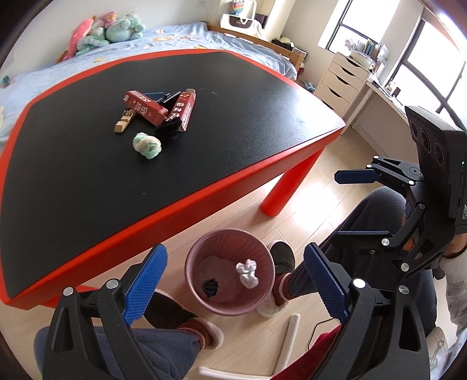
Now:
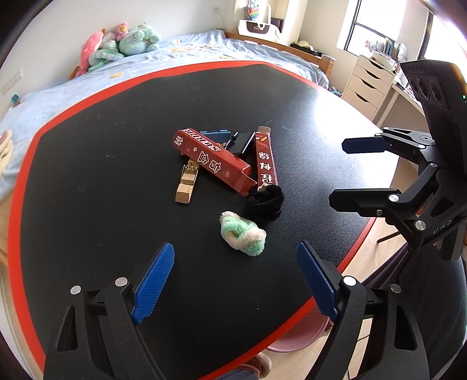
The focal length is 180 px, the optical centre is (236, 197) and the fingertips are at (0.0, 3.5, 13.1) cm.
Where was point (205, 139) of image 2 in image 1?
[143, 96]
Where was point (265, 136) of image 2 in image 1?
[188, 94]
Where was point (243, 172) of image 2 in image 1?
[160, 111]
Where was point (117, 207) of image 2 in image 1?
[77, 139]
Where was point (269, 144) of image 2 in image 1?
[189, 99]
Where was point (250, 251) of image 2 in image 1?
[147, 153]
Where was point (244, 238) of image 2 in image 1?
[142, 142]
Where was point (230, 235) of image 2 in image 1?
[136, 143]
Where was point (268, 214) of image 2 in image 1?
[166, 132]
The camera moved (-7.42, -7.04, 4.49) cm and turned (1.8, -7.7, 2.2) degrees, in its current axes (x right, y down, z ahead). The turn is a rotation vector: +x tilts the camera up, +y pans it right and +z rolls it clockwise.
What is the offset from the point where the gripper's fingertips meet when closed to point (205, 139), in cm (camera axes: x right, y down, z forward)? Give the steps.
In image 1: (143, 96)
Lens distortion: too large to triangulate
Estimated depth ≈ 16.5 cm
Right of the camera ≈ -2.9 cm
Down from the camera ≈ -5.5 cm
From the fingertips = (right, down, depth) − fingertips = (-2.9, -5.5, 16.5) − (0.0, 3.5, 13.1) = (-2.9, -9.0, 3.4) cm
Would closing now pinch that exact spot? no
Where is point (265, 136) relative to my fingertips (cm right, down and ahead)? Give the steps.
In image 1: (188, 94)
Lens distortion: too large to triangulate
Estimated depth ≈ 18.6 cm
Right of the camera ≈ 3.2 cm
Down from the camera ≈ -6.6 cm
From the fingertips = (right, down, depth) − fingertips = (3.2, -6.6, 18.6) − (0.0, 3.5, 13.1) = (3.2, -10.1, 5.5) cm
Would closing now pinch that exact spot? no
